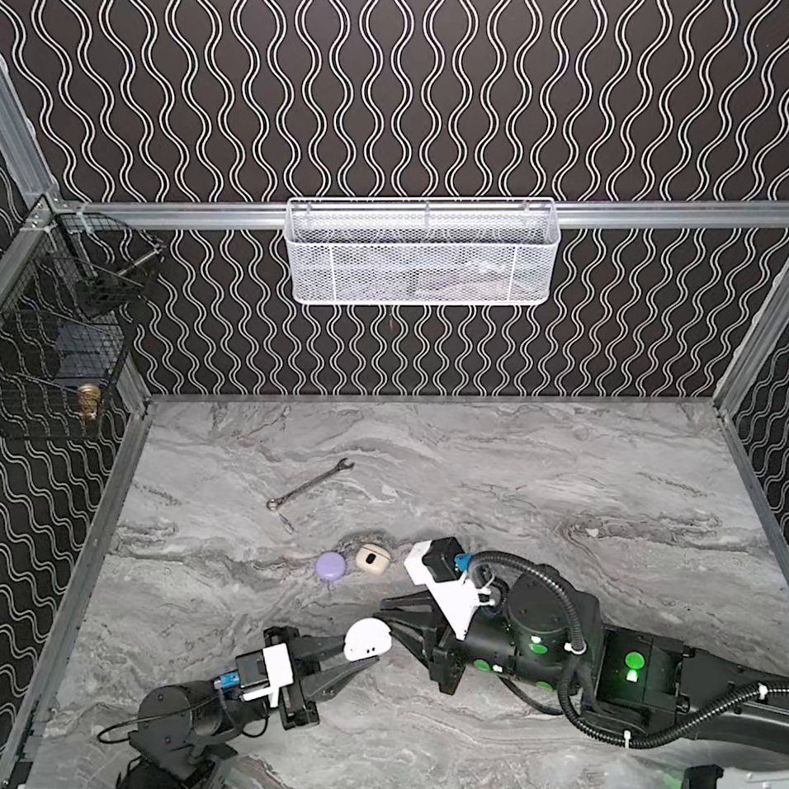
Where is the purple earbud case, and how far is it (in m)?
(330, 564), 0.980 m
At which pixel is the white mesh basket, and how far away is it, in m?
(436, 252), 1.036 m
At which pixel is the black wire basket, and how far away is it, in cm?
(58, 350), 92.7 cm
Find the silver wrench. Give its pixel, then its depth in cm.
(271, 504), 106.9 cm
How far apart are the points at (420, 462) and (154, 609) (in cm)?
51.0
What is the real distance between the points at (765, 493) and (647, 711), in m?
0.819
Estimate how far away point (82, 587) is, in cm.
102.3
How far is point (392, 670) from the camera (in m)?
0.890
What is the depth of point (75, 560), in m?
1.047
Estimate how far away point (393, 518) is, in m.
1.059
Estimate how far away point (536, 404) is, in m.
1.231
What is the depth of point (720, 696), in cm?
48.5
